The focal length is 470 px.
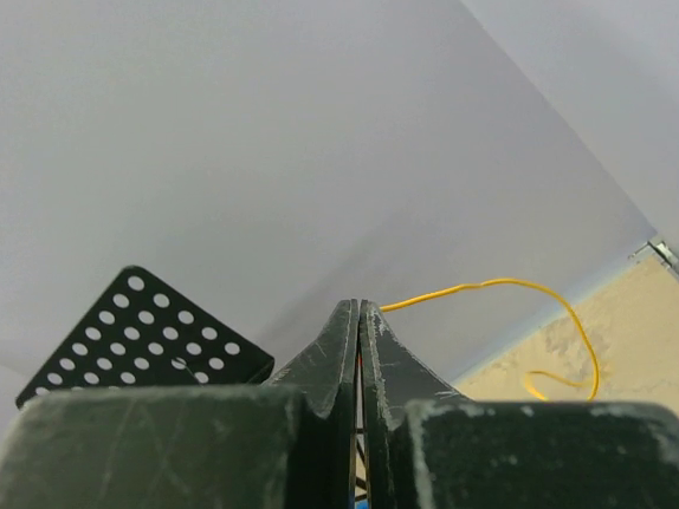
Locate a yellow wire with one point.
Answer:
(532, 285)

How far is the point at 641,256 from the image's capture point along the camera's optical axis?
82.3 centimetres

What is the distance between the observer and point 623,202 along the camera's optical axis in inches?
31.37

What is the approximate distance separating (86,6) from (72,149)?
0.242m

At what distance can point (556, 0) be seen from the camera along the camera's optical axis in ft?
1.653

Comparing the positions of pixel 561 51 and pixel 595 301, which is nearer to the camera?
pixel 561 51

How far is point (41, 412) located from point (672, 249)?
3.164 ft

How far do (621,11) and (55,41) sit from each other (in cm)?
77.2

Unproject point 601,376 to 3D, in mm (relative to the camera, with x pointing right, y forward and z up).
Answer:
(437, 749, -203)

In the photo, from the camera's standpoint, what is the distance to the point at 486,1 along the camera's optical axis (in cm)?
62.0

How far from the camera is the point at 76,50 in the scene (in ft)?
2.398

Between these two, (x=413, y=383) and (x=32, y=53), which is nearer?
(x=413, y=383)

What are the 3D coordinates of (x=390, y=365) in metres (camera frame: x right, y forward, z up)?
(0.010, 0.089, -0.021)

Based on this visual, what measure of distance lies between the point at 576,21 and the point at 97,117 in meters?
0.729

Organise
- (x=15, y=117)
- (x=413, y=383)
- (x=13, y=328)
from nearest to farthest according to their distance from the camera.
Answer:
(x=413, y=383) → (x=15, y=117) → (x=13, y=328)

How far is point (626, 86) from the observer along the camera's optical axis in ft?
1.716

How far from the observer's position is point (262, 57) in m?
0.718

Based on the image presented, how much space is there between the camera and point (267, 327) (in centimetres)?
101.3
